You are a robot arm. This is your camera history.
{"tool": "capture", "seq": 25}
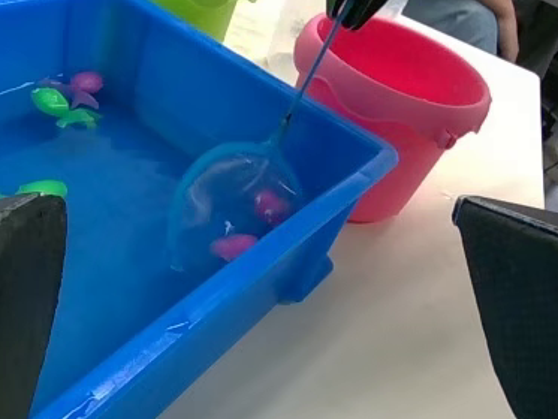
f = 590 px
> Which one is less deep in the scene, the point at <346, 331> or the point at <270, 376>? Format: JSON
{"value": "point at <270, 376>"}
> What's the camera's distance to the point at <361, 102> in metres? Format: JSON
{"value_m": 0.292}
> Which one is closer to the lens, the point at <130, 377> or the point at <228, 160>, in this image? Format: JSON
{"value": "point at <130, 377>"}
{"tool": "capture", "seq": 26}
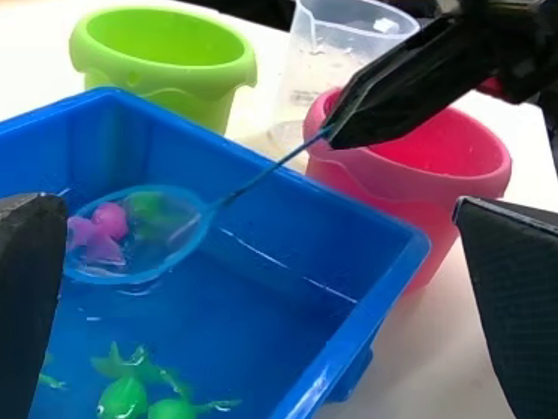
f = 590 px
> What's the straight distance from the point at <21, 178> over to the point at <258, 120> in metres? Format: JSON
{"value_m": 0.262}
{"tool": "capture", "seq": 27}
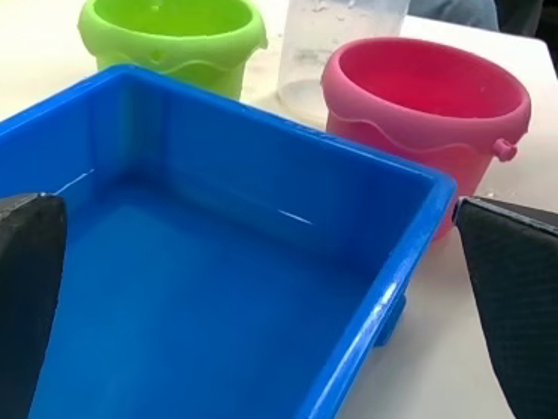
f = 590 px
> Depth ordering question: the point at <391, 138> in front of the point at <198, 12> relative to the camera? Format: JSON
{"value": true}
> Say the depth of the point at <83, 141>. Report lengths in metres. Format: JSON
{"value_m": 0.296}
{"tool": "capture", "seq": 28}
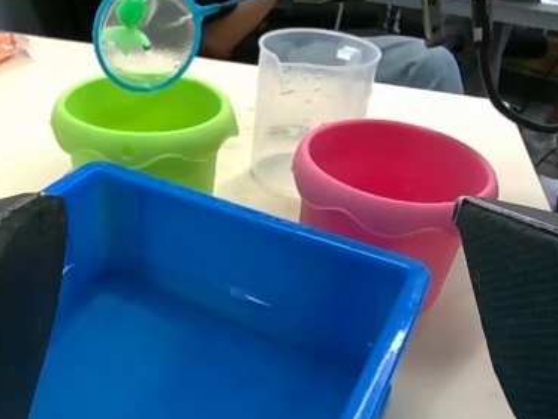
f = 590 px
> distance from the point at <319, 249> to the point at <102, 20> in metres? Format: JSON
{"value_m": 0.202}
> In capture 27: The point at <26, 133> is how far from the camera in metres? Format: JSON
{"value_m": 0.261}
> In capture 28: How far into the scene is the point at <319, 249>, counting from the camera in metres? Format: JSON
{"value_m": 0.288}
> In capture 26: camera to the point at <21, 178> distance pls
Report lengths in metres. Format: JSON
{"value_m": 0.278}
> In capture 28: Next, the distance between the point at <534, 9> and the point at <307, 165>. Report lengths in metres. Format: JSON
{"value_m": 0.946}
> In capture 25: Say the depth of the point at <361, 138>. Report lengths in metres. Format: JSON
{"value_m": 0.267}
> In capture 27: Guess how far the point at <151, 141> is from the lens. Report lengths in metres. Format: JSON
{"value_m": 0.320}
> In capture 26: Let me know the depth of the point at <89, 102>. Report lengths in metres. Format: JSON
{"value_m": 0.301}
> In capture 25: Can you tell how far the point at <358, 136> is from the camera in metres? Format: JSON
{"value_m": 0.268}
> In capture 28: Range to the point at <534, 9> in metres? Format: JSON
{"value_m": 1.110}
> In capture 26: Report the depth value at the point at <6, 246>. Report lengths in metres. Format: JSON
{"value_m": 0.068}
